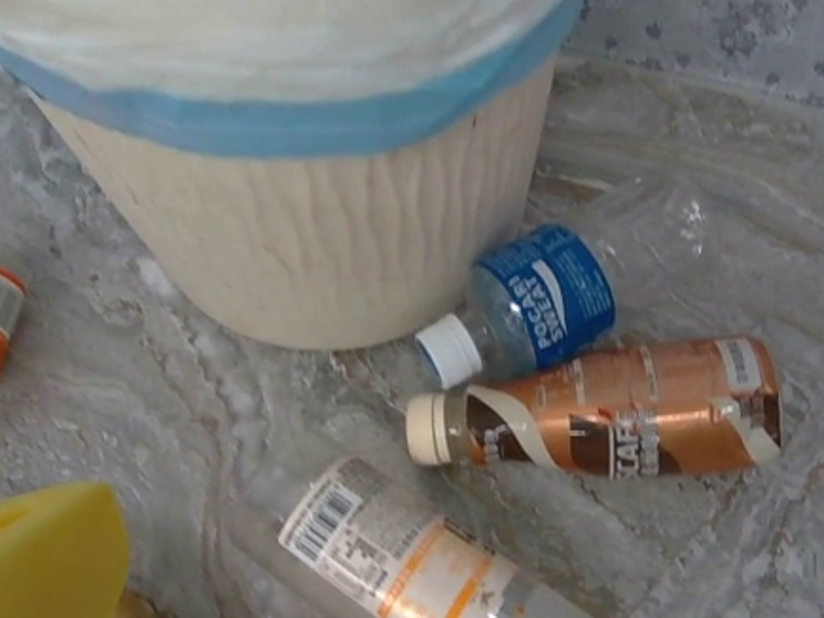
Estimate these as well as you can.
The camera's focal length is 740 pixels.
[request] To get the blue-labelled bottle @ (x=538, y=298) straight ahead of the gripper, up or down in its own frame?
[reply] Move down.
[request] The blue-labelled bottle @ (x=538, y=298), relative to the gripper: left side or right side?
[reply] Going by the photo, right.
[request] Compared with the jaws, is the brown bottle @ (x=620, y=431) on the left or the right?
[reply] Right, as far as I can tell.
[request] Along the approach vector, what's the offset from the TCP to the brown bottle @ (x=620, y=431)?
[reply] About 0.179 m, forward only.
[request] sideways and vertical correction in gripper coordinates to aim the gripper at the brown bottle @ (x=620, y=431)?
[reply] You'd move 0.059 m to the right and 0.139 m down.
